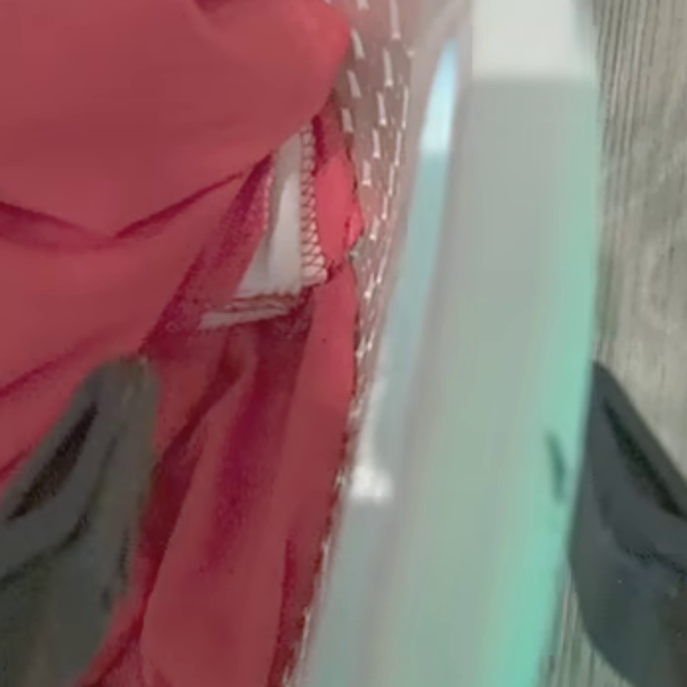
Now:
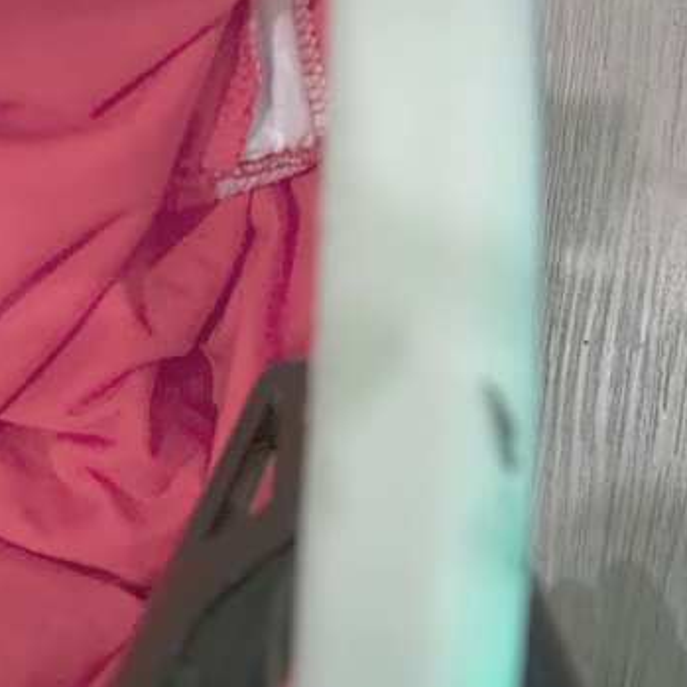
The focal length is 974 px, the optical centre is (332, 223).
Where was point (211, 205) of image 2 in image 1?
moved
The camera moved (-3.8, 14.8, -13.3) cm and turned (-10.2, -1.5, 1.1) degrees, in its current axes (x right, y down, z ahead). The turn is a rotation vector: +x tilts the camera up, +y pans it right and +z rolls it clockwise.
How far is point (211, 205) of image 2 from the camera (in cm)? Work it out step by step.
Match in image 1: it moved, so can't triangulate
Depth by eye ~ 16.2 cm
